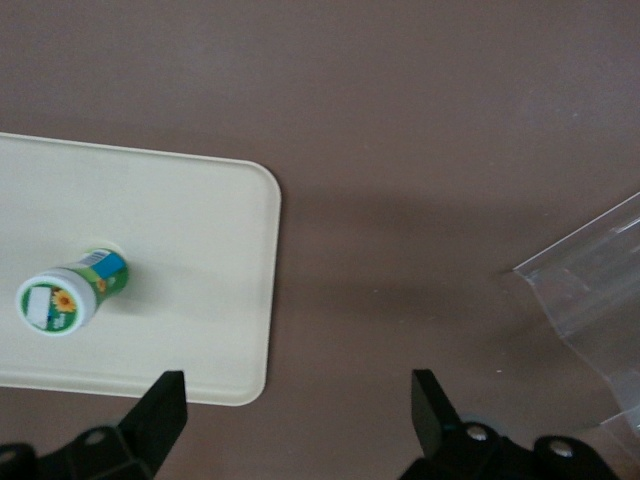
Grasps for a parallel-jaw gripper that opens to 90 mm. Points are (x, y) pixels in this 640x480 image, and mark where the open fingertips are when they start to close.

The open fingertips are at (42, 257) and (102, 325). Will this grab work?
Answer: Yes

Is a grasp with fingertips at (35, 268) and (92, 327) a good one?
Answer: Yes

